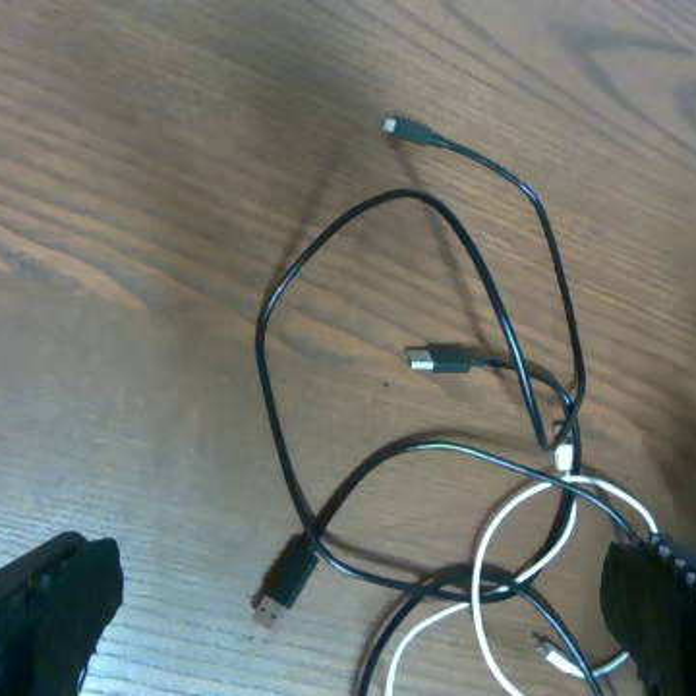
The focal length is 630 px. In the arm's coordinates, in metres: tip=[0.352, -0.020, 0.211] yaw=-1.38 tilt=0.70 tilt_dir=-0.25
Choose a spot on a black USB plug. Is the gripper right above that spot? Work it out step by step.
Black USB plug: at (292, 569)
Where the gripper would land: (208, 489)
Offset right in the picture ~ 0.042 m
Offset up in the picture ~ -0.039 m
Picture right, in the arm's axes = (cos(yaw), sin(yaw)) = (cos(-1.38), sin(-1.38)) = (0.190, -0.982)
Picture up, in the arm's axes = (-sin(yaw), cos(yaw)) = (0.982, 0.190)
Move = offset right * picture right + offset up * picture up = 0.042 * (0.190, -0.982) + (-0.039) * (0.982, 0.190) = (-0.030, -0.049) m
Target = tip + move = (0.352, -0.020) + (-0.030, -0.049) = (0.322, -0.069) m
Length of the move = sqrt((-0.030)**2 + (-0.049)**2) = 0.057 m
Lined up (within 0.02 m)? 0.057 >= 0.02, so no
